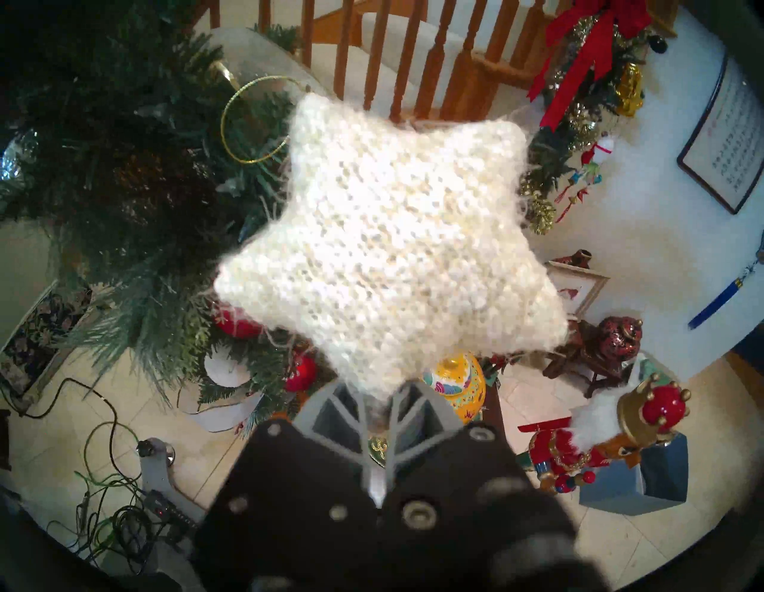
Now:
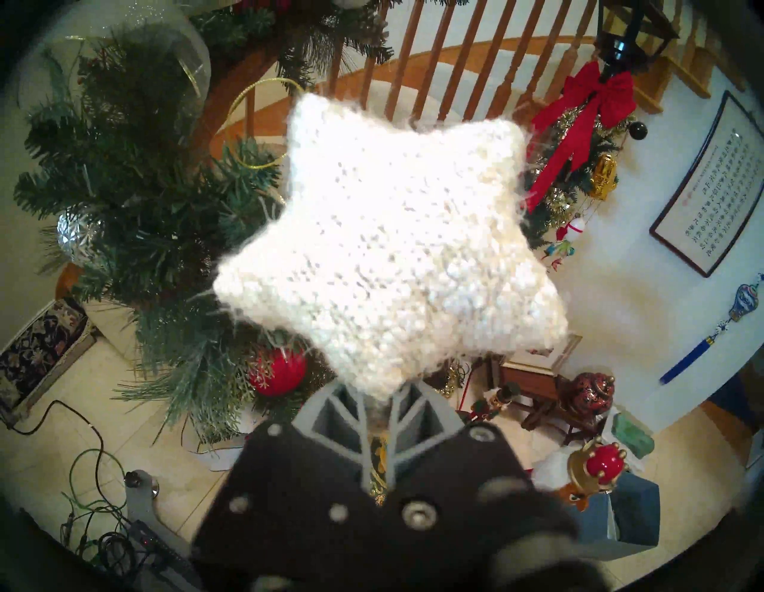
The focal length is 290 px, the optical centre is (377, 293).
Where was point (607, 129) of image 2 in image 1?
[627, 39]
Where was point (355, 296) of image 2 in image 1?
moved
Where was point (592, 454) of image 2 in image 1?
[651, 396]
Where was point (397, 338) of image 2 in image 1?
moved
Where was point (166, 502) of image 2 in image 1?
[182, 468]
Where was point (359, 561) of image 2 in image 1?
on the gripper
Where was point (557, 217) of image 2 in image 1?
[582, 138]
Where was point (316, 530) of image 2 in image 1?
on the gripper
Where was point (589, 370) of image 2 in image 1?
[616, 314]
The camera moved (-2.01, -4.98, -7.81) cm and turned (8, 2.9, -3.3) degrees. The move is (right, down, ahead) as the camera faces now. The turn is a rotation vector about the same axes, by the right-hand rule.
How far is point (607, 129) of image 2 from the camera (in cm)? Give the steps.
In image 1: (627, 39)
Lens distortion: too large to triangulate
Depth by eye: about 62.9 cm
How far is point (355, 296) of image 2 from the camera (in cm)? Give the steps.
In image 1: it moved, so can't triangulate
Depth by eye: about 7.6 cm
